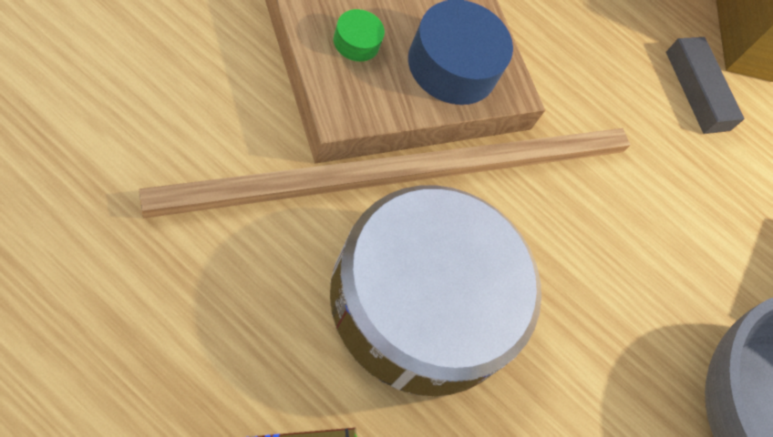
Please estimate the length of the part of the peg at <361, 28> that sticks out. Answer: ~10 millimetres
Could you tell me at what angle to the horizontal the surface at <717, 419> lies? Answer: ~74 deg
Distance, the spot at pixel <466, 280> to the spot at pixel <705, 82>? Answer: ~205 millimetres
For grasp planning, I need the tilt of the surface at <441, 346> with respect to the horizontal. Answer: ~0 deg
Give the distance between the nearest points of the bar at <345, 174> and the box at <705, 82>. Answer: ~53 millimetres
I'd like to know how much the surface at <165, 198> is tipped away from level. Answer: ~0 deg
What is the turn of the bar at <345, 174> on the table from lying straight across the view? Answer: ~16 deg
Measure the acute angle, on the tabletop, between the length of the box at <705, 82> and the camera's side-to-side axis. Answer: ~76 deg
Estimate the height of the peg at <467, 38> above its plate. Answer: ~21 millimetres
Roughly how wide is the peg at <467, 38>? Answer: ~46 millimetres
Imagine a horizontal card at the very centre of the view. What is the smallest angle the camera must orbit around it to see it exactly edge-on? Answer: ~61 deg
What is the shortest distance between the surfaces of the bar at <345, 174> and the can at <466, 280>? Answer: ~17 millimetres
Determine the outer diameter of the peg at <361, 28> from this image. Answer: ~23 millimetres
